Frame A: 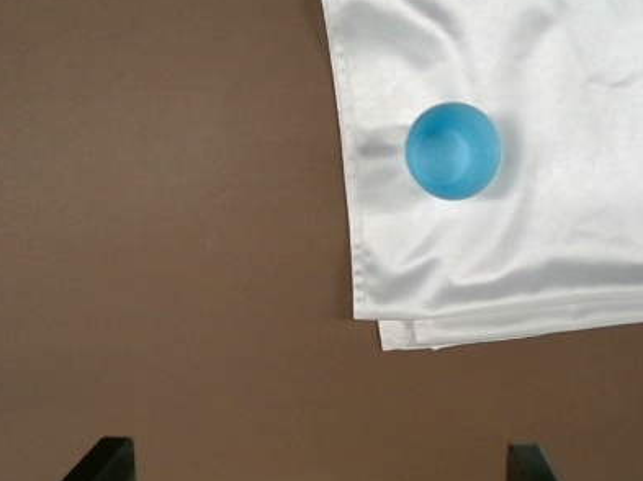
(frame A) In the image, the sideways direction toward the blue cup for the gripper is right.
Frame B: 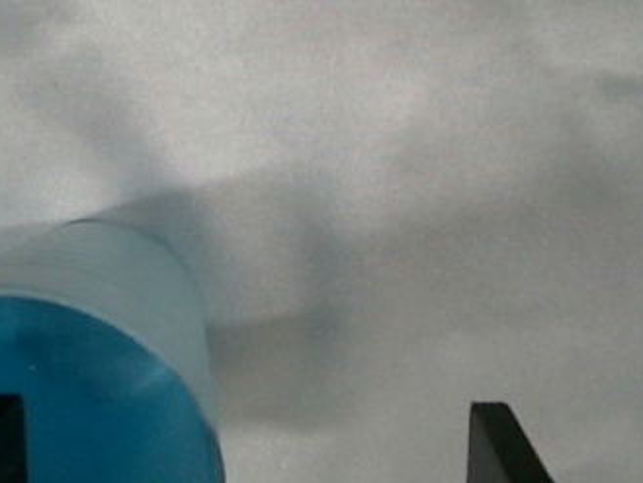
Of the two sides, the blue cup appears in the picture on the left.
